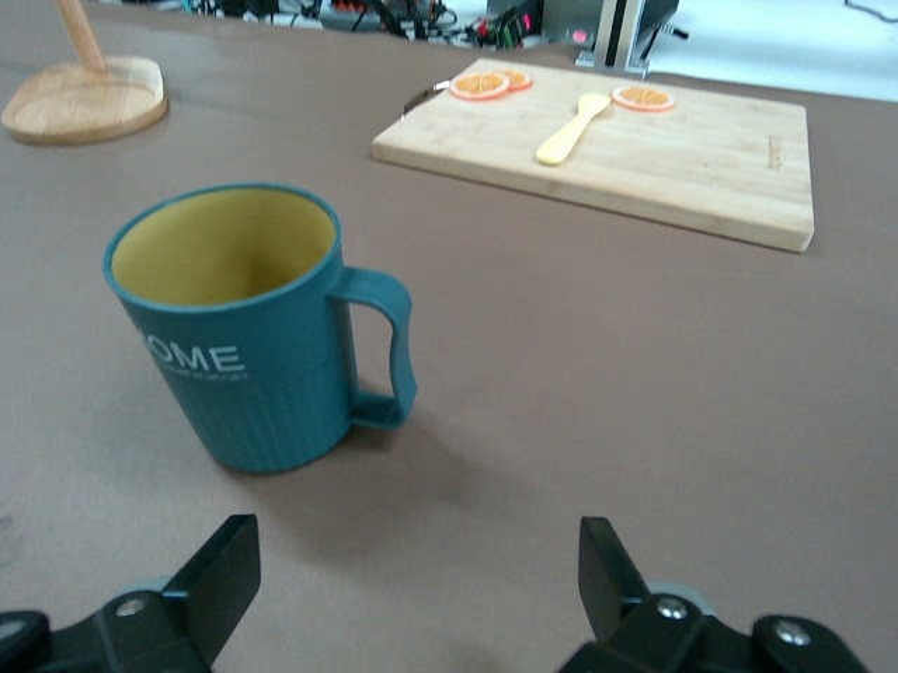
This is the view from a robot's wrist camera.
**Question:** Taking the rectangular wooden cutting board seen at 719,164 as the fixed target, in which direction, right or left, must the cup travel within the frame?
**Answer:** right

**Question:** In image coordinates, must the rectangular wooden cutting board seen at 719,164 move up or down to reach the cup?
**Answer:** down

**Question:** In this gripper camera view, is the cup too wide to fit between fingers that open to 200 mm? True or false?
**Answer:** false

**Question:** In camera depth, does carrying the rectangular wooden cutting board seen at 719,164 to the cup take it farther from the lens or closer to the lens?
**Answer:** closer

